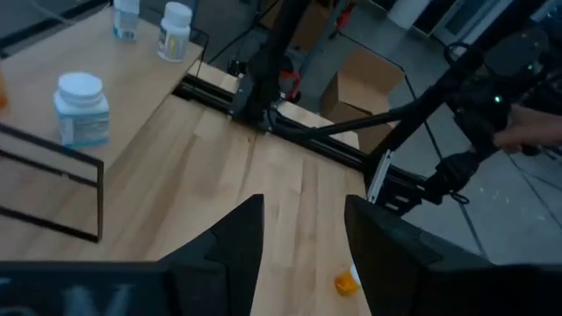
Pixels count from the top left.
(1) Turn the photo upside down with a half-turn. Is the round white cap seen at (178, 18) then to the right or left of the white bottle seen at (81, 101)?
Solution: left
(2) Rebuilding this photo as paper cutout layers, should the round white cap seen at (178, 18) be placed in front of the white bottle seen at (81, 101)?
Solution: no
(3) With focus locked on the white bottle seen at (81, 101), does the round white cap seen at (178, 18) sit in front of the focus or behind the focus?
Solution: behind the focus
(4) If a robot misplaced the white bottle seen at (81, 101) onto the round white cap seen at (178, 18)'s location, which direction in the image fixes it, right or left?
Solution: left
